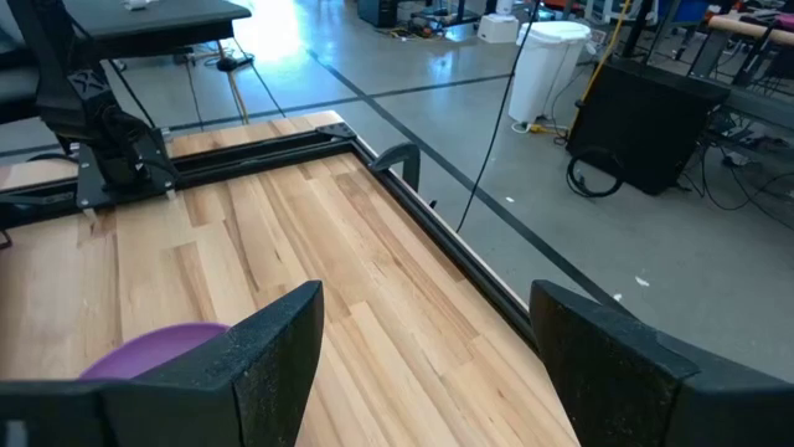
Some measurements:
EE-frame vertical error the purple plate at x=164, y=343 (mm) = 204 down
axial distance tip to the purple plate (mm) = 248
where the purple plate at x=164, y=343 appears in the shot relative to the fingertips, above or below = below
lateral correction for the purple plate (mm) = 248 left
